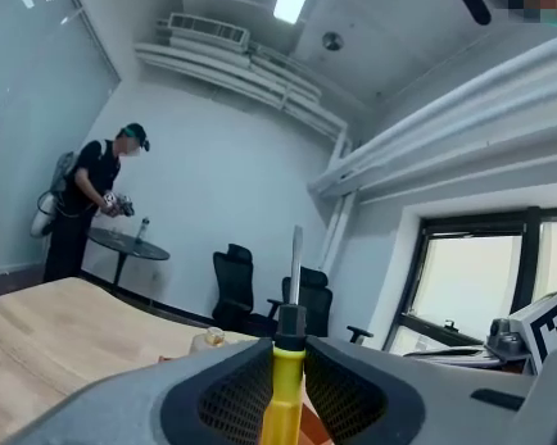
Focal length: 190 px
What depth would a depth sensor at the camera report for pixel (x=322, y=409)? around 7 centimetres
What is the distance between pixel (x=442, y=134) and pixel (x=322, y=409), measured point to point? around 141 centimetres
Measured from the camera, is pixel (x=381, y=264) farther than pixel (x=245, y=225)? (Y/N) N
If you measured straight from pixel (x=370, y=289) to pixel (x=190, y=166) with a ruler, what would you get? around 220 centimetres
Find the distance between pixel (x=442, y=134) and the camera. around 90 centimetres
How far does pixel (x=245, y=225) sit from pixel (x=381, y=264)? around 144 centimetres
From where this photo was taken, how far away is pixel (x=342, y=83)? around 212 centimetres
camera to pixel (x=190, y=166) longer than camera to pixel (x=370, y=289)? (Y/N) Y
